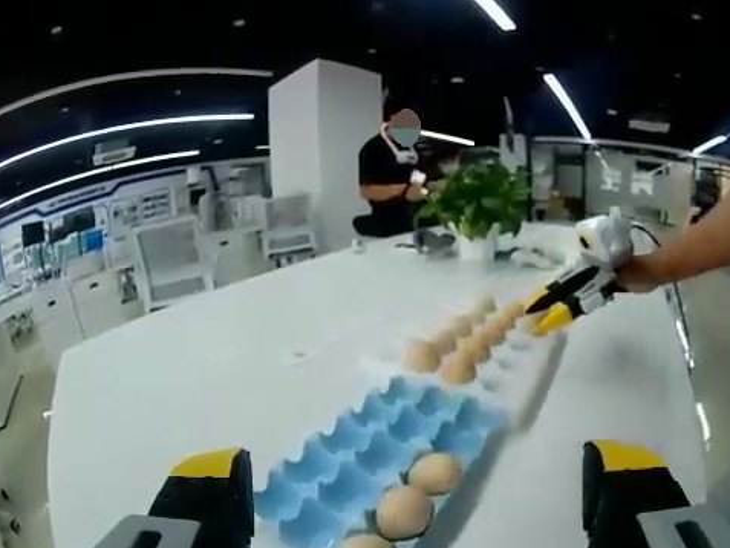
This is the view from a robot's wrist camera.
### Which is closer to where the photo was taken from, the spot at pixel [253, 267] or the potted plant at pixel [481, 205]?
The potted plant at pixel [481, 205]

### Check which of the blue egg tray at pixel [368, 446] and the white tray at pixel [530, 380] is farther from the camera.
The white tray

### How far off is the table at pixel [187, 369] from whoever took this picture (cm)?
49.0cm

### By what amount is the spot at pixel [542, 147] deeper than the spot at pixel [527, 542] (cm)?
525.3cm

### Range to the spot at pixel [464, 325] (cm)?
47.1cm

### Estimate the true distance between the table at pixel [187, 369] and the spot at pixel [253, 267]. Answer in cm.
231.9cm

